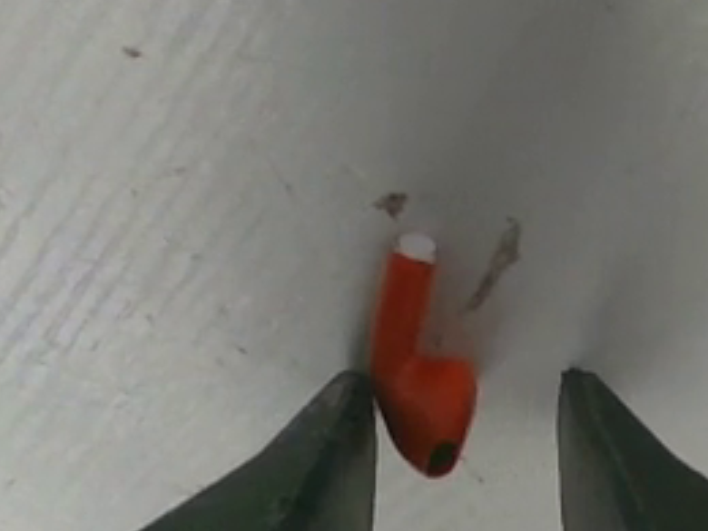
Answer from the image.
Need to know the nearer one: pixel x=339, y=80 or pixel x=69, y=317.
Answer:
Pixel x=339, y=80
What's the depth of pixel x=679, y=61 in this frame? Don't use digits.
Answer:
Twelve centimetres
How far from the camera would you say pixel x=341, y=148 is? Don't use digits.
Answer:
Thirteen centimetres
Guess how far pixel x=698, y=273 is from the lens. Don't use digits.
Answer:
Fourteen centimetres
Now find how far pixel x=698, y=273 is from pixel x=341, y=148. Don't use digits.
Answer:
Five centimetres
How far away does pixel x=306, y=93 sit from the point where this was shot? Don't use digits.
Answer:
Thirteen centimetres
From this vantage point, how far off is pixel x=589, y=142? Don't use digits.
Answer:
Thirteen centimetres
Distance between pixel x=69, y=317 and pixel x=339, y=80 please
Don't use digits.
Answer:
Five centimetres
